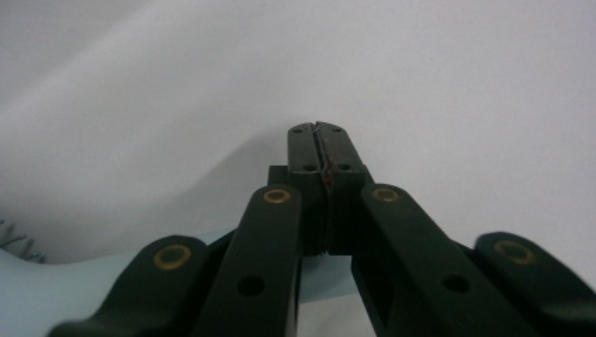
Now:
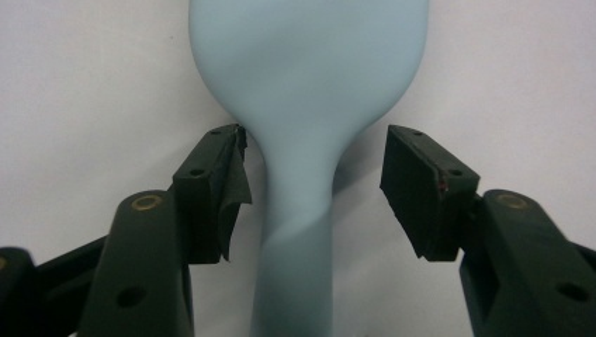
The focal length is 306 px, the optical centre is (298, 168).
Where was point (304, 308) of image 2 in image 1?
out of view
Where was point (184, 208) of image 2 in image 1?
on the gripper
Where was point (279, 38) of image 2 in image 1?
out of view
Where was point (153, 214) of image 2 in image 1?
on the gripper
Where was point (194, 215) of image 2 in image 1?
on the gripper
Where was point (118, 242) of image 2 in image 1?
on the gripper
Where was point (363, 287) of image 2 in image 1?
out of view
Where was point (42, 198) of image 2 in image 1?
out of view
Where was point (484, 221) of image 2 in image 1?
on the gripper
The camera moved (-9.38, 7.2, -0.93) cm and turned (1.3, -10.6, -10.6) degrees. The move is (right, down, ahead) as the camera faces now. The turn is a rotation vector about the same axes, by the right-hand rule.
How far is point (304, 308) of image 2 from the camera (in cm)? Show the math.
Same point in image 1: out of view, so can't triangulate
Depth ≈ 8.3 cm
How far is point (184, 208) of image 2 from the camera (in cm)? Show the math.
Same point in image 1: it moves with the camera, so can't triangulate
Depth ≈ 7.2 cm
